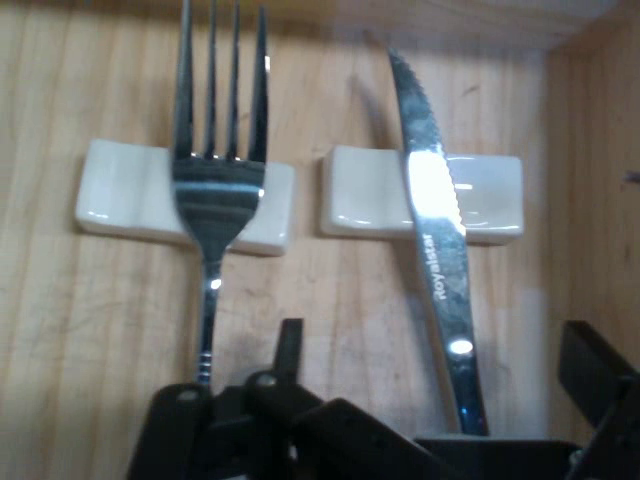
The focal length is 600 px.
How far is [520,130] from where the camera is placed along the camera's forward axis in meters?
0.247

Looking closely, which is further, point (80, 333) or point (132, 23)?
point (132, 23)

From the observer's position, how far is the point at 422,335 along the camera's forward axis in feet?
0.744

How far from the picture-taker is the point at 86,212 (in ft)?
0.675

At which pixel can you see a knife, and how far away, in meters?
(435, 230), 0.216 meters

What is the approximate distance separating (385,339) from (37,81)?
16.3 centimetres

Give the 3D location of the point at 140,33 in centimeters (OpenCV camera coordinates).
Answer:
(-7.0, -8.0, 23.7)

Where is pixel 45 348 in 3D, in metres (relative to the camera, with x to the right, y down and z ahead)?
(-0.095, 0.038, 0.210)

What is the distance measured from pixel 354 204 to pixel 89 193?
92 millimetres

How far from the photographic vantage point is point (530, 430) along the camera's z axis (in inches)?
8.81

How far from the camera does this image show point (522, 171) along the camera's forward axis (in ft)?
0.797

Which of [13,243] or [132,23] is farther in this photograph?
[132,23]

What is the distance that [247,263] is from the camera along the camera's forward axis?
225 mm

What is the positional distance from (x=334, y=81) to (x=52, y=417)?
161 mm

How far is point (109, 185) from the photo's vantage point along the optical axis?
0.680 feet

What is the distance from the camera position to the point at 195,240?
0.207m

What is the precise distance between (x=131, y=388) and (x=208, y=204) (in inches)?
2.73

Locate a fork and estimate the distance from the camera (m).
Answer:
(215, 191), 0.207 m
